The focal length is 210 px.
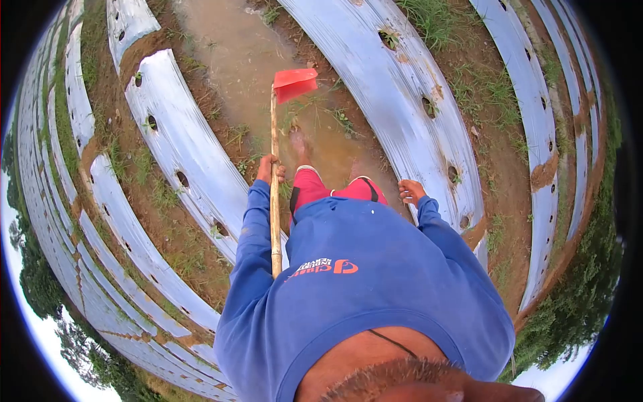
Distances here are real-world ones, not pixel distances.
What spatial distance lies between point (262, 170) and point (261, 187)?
0.048m

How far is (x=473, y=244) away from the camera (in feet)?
4.257

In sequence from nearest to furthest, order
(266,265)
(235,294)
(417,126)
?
1. (235,294)
2. (266,265)
3. (417,126)

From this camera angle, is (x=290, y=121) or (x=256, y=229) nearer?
(x=256, y=229)

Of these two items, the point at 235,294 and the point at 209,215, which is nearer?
the point at 235,294

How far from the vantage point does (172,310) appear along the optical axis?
1873 mm

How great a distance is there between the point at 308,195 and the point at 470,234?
1.430 meters

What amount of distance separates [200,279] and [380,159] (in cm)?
190.5

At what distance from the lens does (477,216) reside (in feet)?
3.907

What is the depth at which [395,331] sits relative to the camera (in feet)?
0.515

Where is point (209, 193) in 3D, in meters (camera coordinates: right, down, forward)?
(-0.652, -0.008, 1.161)

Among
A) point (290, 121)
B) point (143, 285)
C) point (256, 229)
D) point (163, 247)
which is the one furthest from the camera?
point (143, 285)

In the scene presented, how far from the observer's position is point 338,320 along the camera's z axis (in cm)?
18.3

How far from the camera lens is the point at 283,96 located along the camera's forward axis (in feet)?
3.192

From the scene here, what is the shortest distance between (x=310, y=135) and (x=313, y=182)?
523 mm

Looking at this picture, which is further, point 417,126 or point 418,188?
point 417,126

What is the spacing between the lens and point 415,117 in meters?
0.965

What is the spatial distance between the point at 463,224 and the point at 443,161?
0.556m

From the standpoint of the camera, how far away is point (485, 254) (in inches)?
52.60

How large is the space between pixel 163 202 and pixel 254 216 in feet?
4.579

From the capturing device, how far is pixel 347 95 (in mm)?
1084

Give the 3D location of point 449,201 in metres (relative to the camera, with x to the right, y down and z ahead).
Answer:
(0.882, 0.047, 1.137)

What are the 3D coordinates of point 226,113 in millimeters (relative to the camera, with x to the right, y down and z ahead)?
(-565, -524, 1166)
